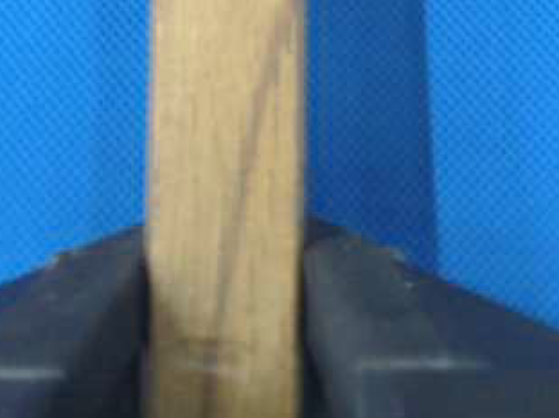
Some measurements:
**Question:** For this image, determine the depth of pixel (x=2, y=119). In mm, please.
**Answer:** 162 millimetres

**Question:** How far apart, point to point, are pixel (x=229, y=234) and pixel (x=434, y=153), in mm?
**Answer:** 42 millimetres

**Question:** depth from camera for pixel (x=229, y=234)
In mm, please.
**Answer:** 131 millimetres

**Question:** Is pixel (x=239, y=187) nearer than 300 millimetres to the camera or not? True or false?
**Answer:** true

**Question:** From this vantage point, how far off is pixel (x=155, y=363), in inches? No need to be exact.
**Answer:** 5 inches

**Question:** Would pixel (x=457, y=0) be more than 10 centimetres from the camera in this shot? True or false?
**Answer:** true

